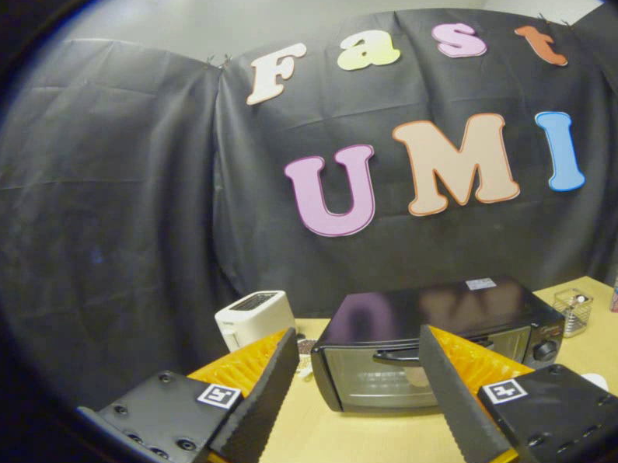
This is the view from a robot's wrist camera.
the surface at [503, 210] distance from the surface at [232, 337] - 826 millimeters
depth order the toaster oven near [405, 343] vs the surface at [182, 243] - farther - the surface at [182, 243]
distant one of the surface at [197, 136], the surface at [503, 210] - the surface at [197, 136]
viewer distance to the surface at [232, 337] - 527 millimeters
